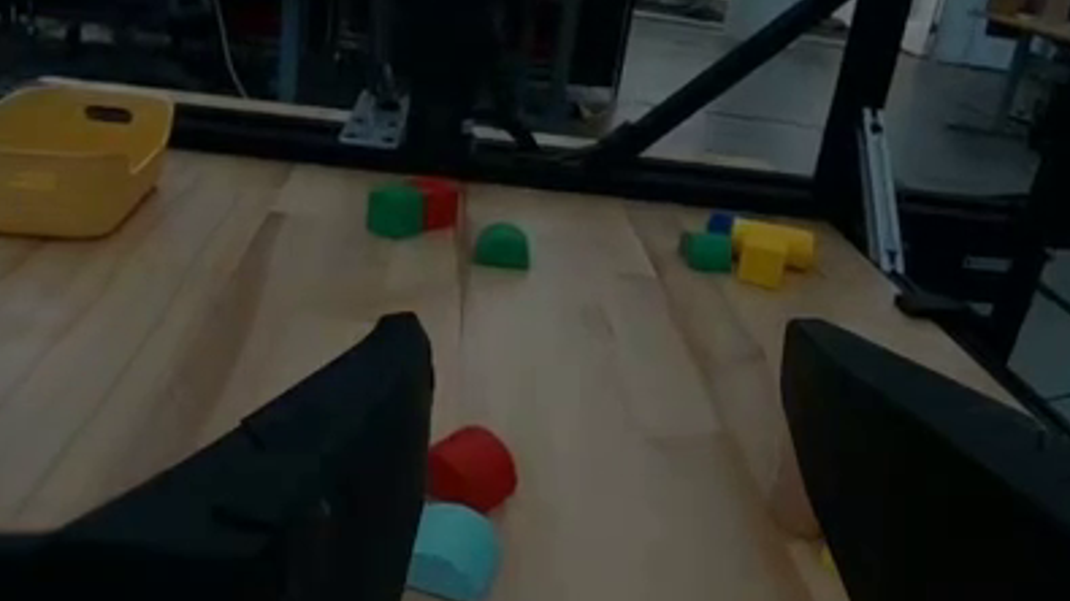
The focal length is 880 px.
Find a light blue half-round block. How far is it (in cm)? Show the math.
Location: (456, 559)
Edges: (444, 596), (468, 510)
Apparent size = √((468 - 444)² + (596 - 510)²) = 89 px
Physical size ≈ 3.1 cm
Distance = focal length × physical size / apparent size = 880 × 3.1 / 89 = 30.7 cm
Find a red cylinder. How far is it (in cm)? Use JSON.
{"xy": [472, 475], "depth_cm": 36.1}
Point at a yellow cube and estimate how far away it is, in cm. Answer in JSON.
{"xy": [762, 261], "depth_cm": 64.5}
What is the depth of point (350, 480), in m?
0.071
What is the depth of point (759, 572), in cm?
35.1
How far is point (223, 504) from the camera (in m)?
0.061
